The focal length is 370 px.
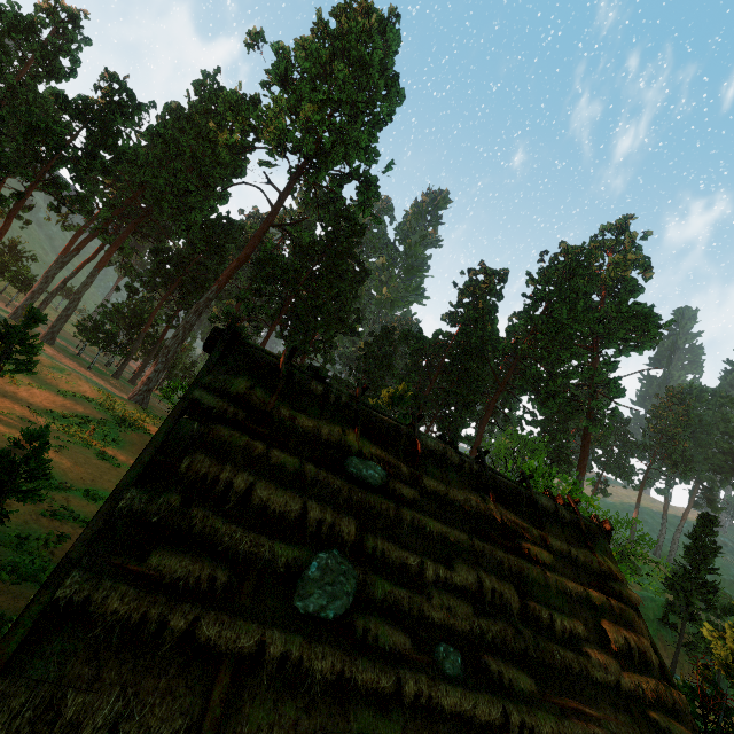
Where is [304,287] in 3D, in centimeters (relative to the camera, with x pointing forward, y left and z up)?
(4022, 685, 874)

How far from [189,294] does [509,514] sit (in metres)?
47.4

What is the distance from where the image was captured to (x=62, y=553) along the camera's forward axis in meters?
12.0

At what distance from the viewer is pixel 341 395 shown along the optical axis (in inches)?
339

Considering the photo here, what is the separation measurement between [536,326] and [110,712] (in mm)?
49570

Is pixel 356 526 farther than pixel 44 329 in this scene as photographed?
No

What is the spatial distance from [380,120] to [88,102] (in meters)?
27.4

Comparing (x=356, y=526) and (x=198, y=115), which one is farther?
(x=198, y=115)

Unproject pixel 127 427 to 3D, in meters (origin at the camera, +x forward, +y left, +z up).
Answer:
(27.89, 18.17, -4.58)

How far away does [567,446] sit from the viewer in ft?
183

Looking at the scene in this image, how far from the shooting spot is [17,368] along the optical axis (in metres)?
21.5

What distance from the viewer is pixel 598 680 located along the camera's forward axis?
7188 mm

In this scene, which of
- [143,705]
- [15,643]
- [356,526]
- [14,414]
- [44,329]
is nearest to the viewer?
[15,643]

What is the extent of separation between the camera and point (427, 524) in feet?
24.2

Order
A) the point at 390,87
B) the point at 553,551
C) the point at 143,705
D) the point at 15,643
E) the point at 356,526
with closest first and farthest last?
1. the point at 15,643
2. the point at 143,705
3. the point at 356,526
4. the point at 553,551
5. the point at 390,87

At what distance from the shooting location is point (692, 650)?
120 feet

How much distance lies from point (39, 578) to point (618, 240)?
238ft

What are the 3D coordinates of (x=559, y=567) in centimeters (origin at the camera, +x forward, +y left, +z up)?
(905, -474, -494)

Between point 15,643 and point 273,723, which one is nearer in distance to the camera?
point 15,643

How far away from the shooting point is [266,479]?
6.14 metres

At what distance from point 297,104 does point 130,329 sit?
32.7m

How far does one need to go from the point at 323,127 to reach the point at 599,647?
39.4 metres

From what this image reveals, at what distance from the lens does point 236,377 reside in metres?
7.38
